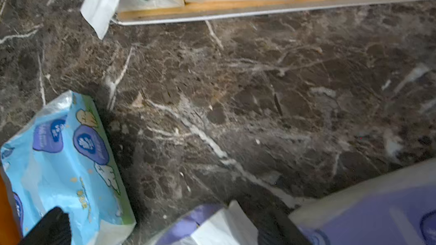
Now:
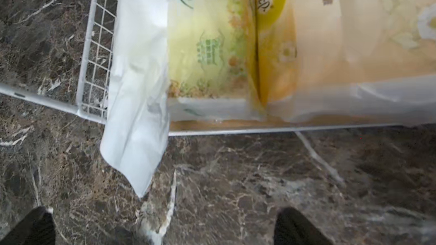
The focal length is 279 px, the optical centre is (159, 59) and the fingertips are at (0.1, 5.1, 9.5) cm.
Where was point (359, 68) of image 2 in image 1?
out of view
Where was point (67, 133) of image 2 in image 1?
[66, 27]
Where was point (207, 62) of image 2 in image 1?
out of view
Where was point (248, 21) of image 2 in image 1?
out of view
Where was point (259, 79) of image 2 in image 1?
out of view
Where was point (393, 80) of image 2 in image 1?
out of view
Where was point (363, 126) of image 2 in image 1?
[241, 15]
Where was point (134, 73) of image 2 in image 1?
out of view
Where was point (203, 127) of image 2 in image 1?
[151, 15]
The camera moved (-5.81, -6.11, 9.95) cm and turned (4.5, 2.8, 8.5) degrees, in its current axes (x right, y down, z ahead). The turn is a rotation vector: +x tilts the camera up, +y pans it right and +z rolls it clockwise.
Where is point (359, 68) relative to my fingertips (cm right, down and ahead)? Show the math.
Match in image 1: out of view, so can't triangulate
Estimated depth ≈ 10.8 cm
Right of the camera = (x − centre x) × depth ÷ focal length = (359 − 159) × 10.8 ÷ 279 = 7.7 cm
Down from the camera = (y − centre y) × depth ÷ focal length = (68 − 59) × 10.8 ÷ 279 = 0.3 cm
From the fingertips = (right, down, depth) − fingertips = (7.7, 0.3, 10.8) − (0.1, 5.1, 9.5) = (7.6, -4.8, 1.3) cm
Is that point where the fingertips would close? no
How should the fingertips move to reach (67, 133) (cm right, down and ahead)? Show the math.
Match in image 1: (66, 27)
Lens distortion: small, but non-square pixels can throw off triangulation
Estimated depth ≈ 28.7 cm
Right of the camera ≈ -9.6 cm
Down from the camera ≈ 7.1 cm
From the fingertips = (right, down, depth) − fingertips = (-9.6, 7.1, 28.7) − (0.1, 5.1, 9.5) = (-9.7, 2.0, 19.2) cm
Is that point where the fingertips would close? no
